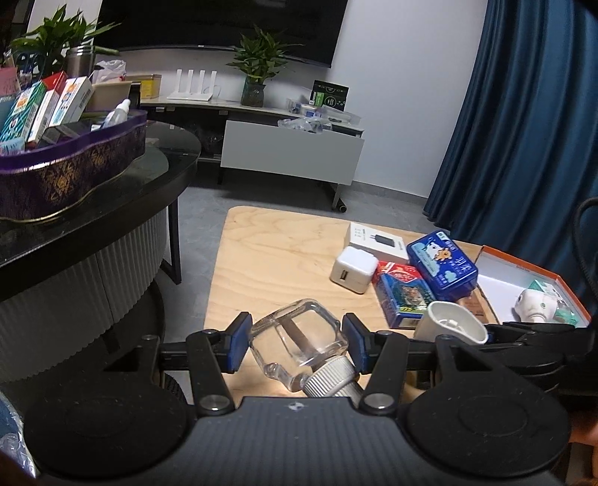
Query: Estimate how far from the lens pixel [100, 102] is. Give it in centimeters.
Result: about 32.7 cm
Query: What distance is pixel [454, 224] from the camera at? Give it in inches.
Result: about 59.6 in
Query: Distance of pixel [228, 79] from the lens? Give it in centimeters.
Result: about 125.8 cm
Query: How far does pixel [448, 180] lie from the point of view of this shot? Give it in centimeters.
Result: about 154.1 cm
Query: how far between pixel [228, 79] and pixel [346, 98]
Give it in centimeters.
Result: about 65.2 cm
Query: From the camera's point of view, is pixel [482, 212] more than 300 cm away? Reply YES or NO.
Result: NO
